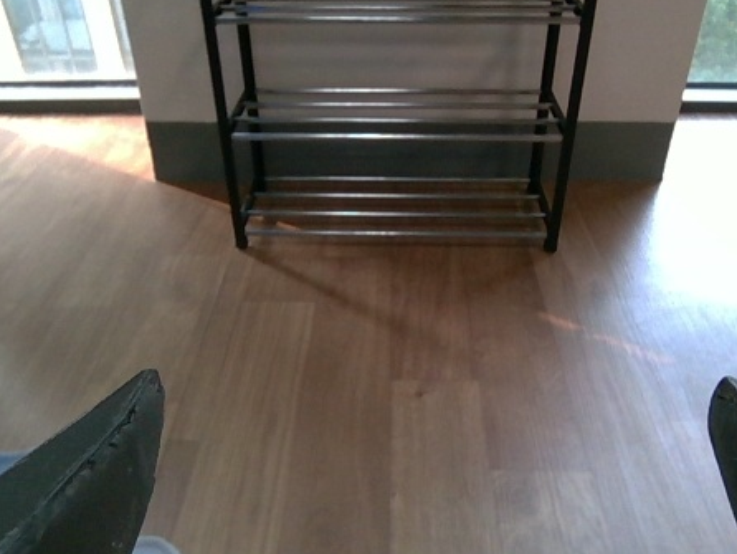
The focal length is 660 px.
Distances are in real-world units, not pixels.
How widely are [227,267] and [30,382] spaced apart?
0.318m

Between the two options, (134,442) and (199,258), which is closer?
(134,442)

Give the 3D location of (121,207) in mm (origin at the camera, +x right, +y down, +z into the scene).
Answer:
(-442, -125, 1181)

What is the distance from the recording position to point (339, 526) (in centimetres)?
66.7

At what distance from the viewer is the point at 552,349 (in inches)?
33.66

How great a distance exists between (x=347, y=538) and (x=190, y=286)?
47.1 cm

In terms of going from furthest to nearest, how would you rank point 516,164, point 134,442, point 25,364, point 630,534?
point 516,164, point 25,364, point 630,534, point 134,442

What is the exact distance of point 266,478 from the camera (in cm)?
71.2

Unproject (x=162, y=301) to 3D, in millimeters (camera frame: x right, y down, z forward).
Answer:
(-294, 35, 952)

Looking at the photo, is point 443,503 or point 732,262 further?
point 732,262

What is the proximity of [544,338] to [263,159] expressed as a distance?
23.12 inches

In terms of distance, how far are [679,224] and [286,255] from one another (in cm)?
66.1

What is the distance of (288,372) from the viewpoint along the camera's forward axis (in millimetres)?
835

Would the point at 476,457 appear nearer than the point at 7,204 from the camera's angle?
Yes

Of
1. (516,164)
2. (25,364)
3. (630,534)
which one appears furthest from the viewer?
(516,164)

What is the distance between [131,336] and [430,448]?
431 millimetres

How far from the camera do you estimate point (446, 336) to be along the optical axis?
88.1cm

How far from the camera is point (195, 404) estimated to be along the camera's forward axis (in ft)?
2.610

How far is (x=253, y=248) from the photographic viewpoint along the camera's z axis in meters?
1.062

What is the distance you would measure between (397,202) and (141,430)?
1073 millimetres

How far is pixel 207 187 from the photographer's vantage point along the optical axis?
1.233m

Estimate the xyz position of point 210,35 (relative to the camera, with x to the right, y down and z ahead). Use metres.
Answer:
(-0.217, -0.332, 0.893)

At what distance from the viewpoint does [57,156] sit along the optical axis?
53.39 inches
